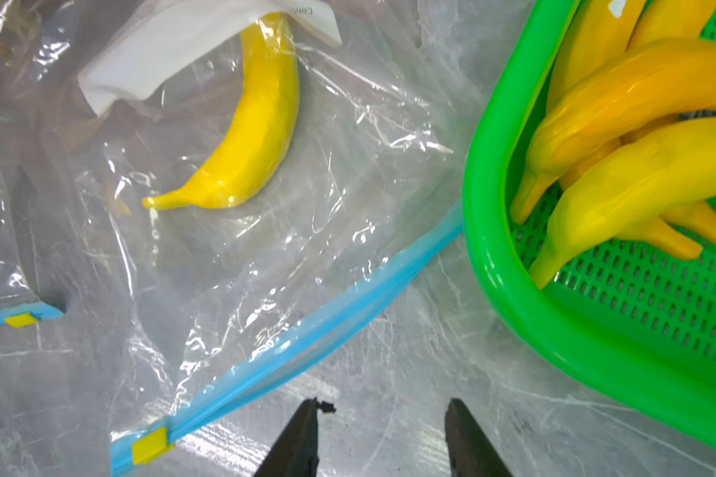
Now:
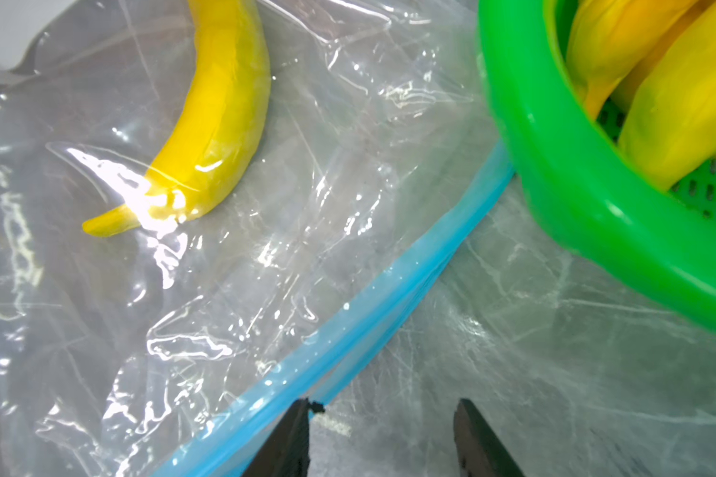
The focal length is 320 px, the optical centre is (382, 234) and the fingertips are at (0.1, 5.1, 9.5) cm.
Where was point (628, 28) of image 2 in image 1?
[565, 151]
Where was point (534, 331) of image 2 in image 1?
[476, 333]
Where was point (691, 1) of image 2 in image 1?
[606, 141]
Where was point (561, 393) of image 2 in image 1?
[487, 375]
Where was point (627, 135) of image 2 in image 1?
[553, 219]
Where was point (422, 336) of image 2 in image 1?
[400, 327]
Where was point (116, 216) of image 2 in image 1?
[176, 194]
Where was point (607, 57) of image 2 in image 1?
[550, 165]
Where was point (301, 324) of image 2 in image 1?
[312, 297]
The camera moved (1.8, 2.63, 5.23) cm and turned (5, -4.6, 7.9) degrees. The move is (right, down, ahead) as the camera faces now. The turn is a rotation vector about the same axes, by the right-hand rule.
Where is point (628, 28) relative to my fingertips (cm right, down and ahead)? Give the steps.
Match in image 1: (565, 151)
Lens distortion: small
Without the rotation = (565, 151) rotated by (-5, 4.6, -7.9) degrees = (584, 150)
Parallax in y = 150 − 28 = 122 px
Pixels from centre = 150 − 234 = -84 px
Depth = (focal length × move down − pixels from centre × move ahead) / parallax = (320 × 2.63 − (-84) × 5.23) / 122 = (841.6 − (-439.32)) / 122 = 1280.92 / 122 = 10.5 cm
Right of the camera ≈ 8.1 cm
Down from the camera ≈ -6.3 cm
Offset = (right, down, depth) − fingertips = (8.1, -6.3, 10.5) − (0.1, 5.1, 9.5) = (8.0, -11.4, 1.0) cm
Between the fingers? no
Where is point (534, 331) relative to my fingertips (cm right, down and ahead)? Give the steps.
Match in image 1: (476, 333)
Lens distortion: small, but non-square pixels can throw off triangulation
Estimated depth ≈ 13.8 cm
Right of the camera ≈ 6.6 cm
Down from the camera ≈ 3.9 cm
Offset = (right, down, depth) − fingertips = (6.6, 3.9, 13.8) − (0.1, 5.1, 9.5) = (6.5, -1.2, 4.3) cm
Between the fingers? no
